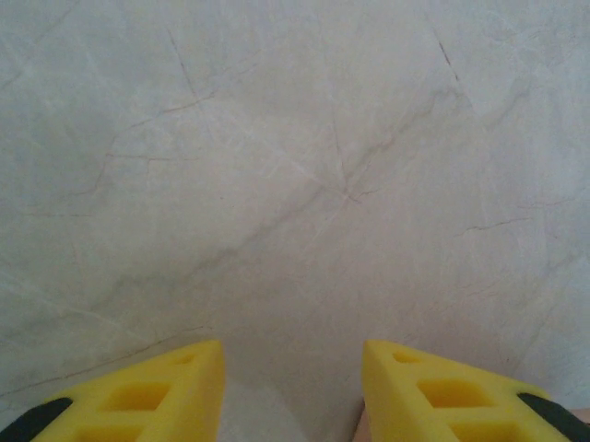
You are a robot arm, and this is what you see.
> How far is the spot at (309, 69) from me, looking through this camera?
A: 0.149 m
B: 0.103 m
B
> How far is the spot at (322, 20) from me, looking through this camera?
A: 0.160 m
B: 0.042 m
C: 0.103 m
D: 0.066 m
C
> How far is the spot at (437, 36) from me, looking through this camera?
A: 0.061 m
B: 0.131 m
B
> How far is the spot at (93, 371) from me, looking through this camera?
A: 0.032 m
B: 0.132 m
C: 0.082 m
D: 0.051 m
C
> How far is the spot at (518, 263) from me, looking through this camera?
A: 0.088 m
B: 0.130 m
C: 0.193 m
C
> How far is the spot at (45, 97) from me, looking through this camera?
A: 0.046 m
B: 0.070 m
B
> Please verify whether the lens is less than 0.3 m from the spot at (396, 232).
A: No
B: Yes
B
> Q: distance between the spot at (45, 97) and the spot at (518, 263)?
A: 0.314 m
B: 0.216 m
B
